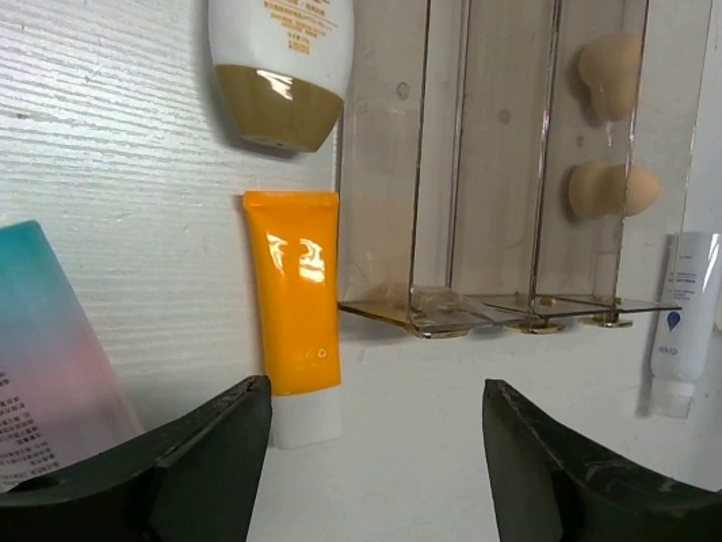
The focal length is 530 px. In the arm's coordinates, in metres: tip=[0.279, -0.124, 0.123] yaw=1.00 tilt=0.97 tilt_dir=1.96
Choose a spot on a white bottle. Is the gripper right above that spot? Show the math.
White bottle: pixel (282, 53)
Spot straight below the gripper: (221, 341)
Error right in the picture ~ 0.016 m
Error up in the picture ~ 0.115 m
Picture right, in the arm's axes = (cos(yaw), sin(yaw)) = (cos(1.00), sin(1.00)) = (0.540, 0.841)
Picture up, in the arm's axes = (-sin(yaw), cos(yaw)) = (-0.841, 0.540)
Move = error right * picture right + error up * picture up = 0.016 * (0.540, 0.841) + 0.115 * (-0.841, 0.540) = (-0.088, 0.076) m
Target = tip + move = (0.279, -0.124) + (-0.088, 0.076) = (0.191, -0.048) m
Length of the move = sqrt((-0.088)**2 + 0.076**2) = 0.116 m
Lined up (within 0.02 m)? 0.116 >= 0.02, so no
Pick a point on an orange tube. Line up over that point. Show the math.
Orange tube: pixel (293, 224)
Spot straight below the gripper: (221, 341)
Error right in the picture ~ 0.029 m
Error up in the picture ~ 0.052 m
Picture right, in the arm's axes = (cos(yaw), sin(yaw)) = (cos(1.00), sin(1.00)) = (0.540, 0.841)
Picture up, in the arm's axes = (-sin(yaw), cos(yaw)) = (-0.841, 0.540)
Move = error right * picture right + error up * picture up = 0.029 * (0.540, 0.841) + 0.052 * (-0.841, 0.540) = (-0.028, 0.052) m
Target = tip + move = (0.279, -0.124) + (-0.028, 0.052) = (0.251, -0.072) m
Length of the move = sqrt((-0.028)**2 + 0.052**2) = 0.059 m
Lined up to begin with (within 0.02 m)? 0.059 >= 0.02, so no
